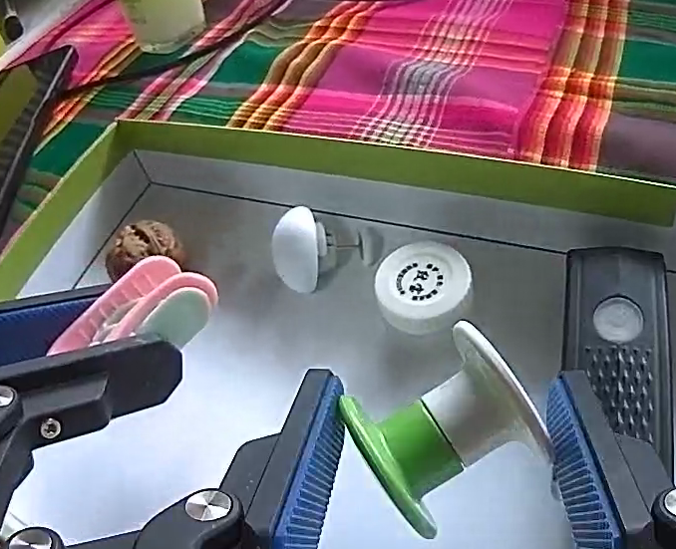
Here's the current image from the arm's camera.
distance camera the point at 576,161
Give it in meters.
Approximately 0.203 meters

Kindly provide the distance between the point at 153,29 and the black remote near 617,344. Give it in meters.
Approximately 0.301 meters

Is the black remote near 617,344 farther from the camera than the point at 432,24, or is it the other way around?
The point at 432,24

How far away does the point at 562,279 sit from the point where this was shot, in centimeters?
Approximately 17.3 centimeters

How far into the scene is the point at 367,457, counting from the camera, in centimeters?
Approximately 10.5 centimeters

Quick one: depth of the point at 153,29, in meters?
Approximately 0.323 meters

